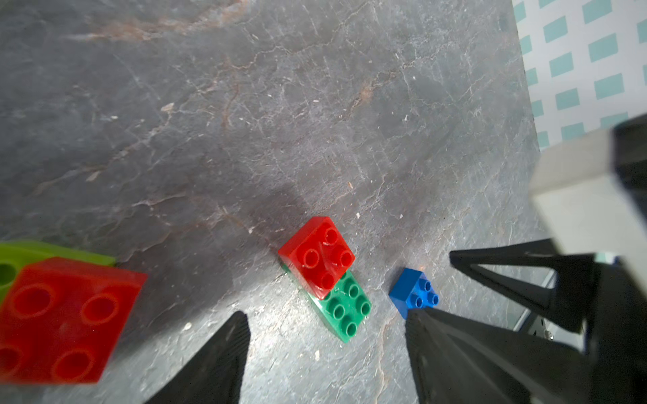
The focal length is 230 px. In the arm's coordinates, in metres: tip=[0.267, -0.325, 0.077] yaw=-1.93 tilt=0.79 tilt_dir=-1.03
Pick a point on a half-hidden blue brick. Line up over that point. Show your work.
Half-hidden blue brick: at (412, 293)
Spot straight below the gripper: (273, 289)
Offset right in the image: about 0.114 m
Offset up in the image: about -0.015 m
Image right, in the arm's axes = (cos(yaw), sin(yaw)) = (cos(-1.93), sin(-1.93)) = (-0.352, -0.936)
Image up, in the arm's axes = (-sin(yaw), cos(yaw)) = (0.936, -0.352)
Move = offset right * image right + offset up * image up = 0.114 * (-0.352, -0.936) + (-0.015) * (0.936, -0.352) = (-0.054, -0.101) m
New position = tip + move = (0.267, -0.325) + (-0.054, -0.101) = (0.213, -0.426) m
Distance to move = sqrt((-0.054)^2 + (-0.101)^2) = 0.115 m
Lined up before the move (within 0.02 m)? 0.115 >= 0.02, so no
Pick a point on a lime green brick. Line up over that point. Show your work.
Lime green brick: at (344, 306)
Spot straight below the gripper: (273, 289)
Offset right in the image: about 0.042 m
Offset up in the image: about -0.012 m
Image right, in the arm's axes = (cos(yaw), sin(yaw)) = (cos(-1.93), sin(-1.93)) = (-0.352, -0.936)
Image up, in the arm's axes = (-sin(yaw), cos(yaw)) = (0.936, -0.352)
Move = offset right * image right + offset up * image up = 0.042 * (-0.352, -0.936) + (-0.012) * (0.936, -0.352) = (-0.026, -0.035) m
New position = tip + move = (0.267, -0.325) + (-0.026, -0.035) = (0.241, -0.360) m
Distance to move = sqrt((-0.026)^2 + (-0.035)^2) = 0.044 m
Lined up before the move (within 0.02 m)? 0.044 >= 0.02, so no
